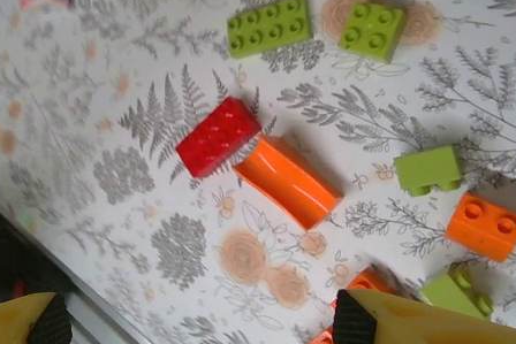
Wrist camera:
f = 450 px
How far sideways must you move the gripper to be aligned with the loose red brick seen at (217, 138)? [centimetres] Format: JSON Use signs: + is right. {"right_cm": 1.6}
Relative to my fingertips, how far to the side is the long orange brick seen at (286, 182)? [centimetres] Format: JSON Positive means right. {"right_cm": 6.1}
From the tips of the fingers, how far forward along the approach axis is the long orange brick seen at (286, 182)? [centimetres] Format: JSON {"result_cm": 19.7}
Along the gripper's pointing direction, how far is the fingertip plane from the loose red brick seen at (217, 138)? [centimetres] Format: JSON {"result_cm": 24.1}
